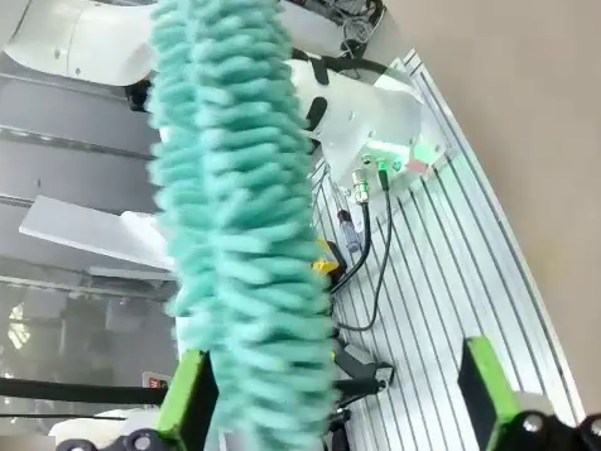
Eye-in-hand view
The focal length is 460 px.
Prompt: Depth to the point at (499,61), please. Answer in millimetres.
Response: roughly 431 millimetres

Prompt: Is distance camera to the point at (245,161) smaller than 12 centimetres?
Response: no

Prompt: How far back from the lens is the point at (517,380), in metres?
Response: roughly 0.505 metres

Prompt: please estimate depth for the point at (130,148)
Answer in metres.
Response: roughly 3.463 metres

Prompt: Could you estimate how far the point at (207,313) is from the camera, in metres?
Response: roughly 0.195 metres

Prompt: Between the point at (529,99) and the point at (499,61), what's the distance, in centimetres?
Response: roughly 6.4 centimetres

